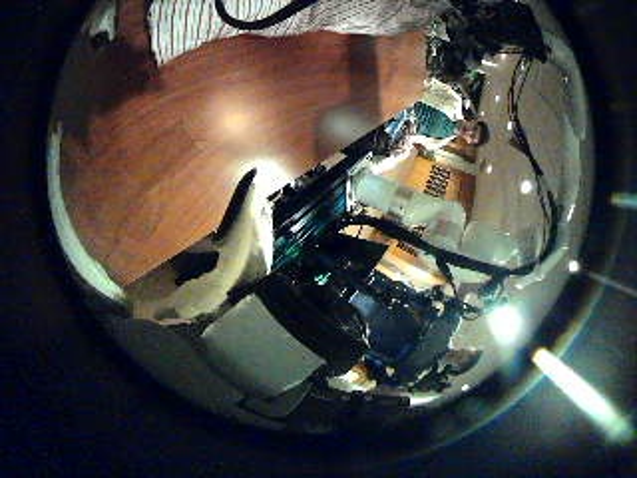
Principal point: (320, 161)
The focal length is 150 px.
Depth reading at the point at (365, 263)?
34.0 centimetres
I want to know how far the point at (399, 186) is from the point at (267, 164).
35.4 centimetres
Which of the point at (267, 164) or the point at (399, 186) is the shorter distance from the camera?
the point at (267, 164)
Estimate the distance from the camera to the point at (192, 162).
9.7 centimetres
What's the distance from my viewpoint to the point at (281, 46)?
11.9 centimetres
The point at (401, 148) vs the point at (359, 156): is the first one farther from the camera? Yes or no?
yes
